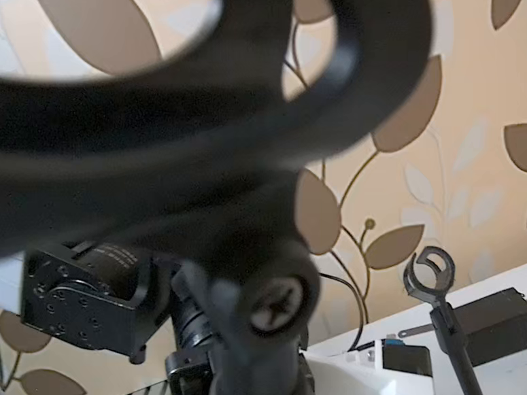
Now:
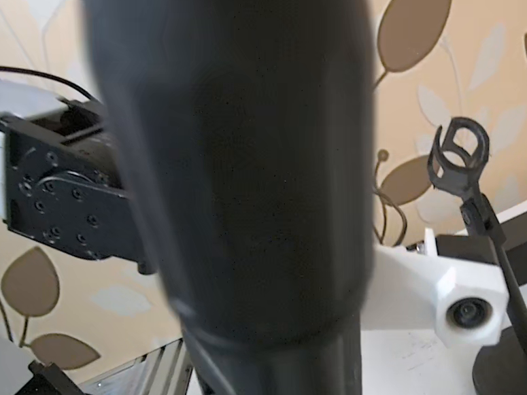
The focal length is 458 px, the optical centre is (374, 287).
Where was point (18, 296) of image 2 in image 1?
[12, 333]
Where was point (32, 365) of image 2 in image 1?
out of view
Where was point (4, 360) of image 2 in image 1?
out of view
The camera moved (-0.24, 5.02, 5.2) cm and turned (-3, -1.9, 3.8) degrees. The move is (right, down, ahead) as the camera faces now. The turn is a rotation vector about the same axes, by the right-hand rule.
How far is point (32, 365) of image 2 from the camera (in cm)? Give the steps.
In image 1: out of view, so can't triangulate
Depth: about 38.5 cm
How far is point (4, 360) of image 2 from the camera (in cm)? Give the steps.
In image 1: out of view, so can't triangulate
Depth: about 36.7 cm
